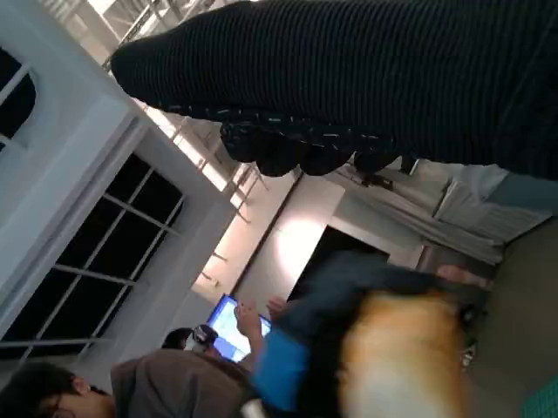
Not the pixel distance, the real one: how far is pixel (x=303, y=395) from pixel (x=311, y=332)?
Roughly 2.8 cm.
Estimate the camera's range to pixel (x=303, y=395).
15.2 cm.
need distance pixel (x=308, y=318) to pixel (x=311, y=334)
About 0.7 cm.
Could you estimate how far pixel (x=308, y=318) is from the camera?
I'd say 15.2 cm.
